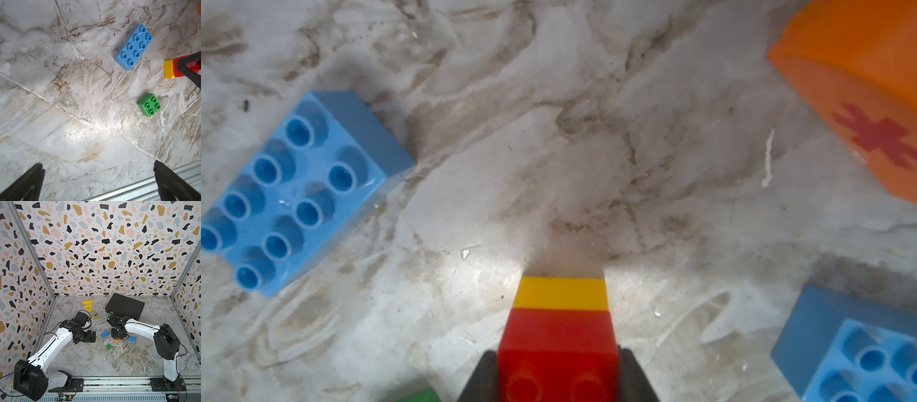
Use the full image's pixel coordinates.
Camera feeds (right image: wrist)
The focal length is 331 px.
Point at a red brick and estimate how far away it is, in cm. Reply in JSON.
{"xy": [557, 376], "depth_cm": 8.6}
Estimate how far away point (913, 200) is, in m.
0.101
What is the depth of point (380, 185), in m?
0.100
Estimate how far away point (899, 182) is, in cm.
9.9
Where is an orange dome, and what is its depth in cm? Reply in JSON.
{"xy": [912, 91], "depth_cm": 7.1}
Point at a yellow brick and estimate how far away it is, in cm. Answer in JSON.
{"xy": [560, 294], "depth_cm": 11.2}
